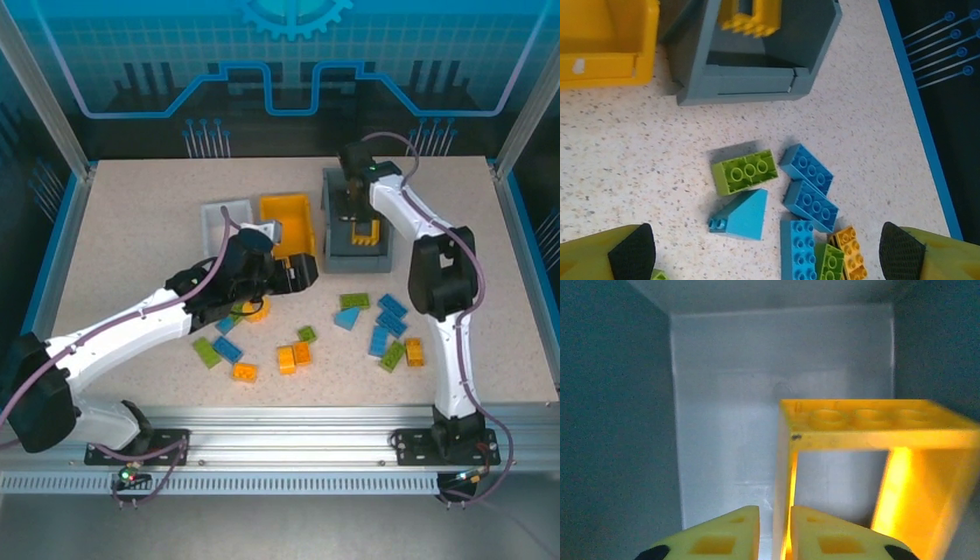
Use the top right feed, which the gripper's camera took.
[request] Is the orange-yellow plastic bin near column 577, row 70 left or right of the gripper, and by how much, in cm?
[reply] Something like 14.0 centimetres left.
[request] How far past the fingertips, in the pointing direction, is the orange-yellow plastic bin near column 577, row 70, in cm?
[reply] I'd say 15.2 centimetres.
